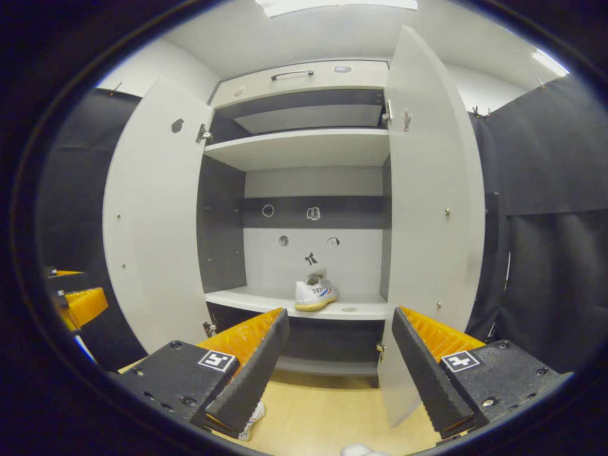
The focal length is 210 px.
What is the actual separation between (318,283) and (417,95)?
0.489m

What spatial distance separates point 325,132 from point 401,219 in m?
0.276

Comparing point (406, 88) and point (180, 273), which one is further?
point (180, 273)

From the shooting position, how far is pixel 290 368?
417mm

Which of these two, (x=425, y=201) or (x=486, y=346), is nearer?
(x=486, y=346)

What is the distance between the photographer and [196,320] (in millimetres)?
419

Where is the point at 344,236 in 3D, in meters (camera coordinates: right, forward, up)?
(0.134, 0.659, -0.032)

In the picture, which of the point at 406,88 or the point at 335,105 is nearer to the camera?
the point at 406,88

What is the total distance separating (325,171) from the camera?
0.672 m

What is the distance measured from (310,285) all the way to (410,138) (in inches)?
15.57

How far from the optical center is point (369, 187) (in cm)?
63.4

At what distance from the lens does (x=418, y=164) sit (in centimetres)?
22.0

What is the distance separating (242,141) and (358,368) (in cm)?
72.8

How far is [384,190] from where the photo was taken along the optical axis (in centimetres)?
60.6

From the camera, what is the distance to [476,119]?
69.3 centimetres

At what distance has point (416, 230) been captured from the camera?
0.791ft

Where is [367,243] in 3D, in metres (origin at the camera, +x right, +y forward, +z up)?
(0.206, 0.642, -0.058)

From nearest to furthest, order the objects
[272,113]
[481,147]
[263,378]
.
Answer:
[263,378] → [272,113] → [481,147]

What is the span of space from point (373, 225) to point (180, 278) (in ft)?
1.938

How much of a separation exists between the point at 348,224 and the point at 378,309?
332 mm

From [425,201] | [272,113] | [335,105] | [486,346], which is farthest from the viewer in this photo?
[272,113]

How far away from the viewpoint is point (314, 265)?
0.688 meters

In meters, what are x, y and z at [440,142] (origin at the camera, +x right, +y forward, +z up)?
(0.132, 0.153, 0.101)
